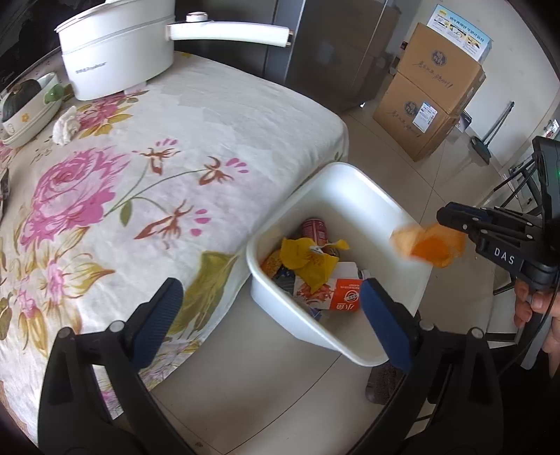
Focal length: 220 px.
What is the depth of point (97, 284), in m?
0.125
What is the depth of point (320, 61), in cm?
42.6
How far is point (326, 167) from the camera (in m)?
0.288
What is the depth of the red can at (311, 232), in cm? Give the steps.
Actual size ≈ 5.0 cm
Edge pixels: (300, 232), (327, 232)
Apparent size = 327 - 300 = 27 px
Depth = focal length × actual size / apparent size = 220 × 5.0 / 27 = 40.7 cm
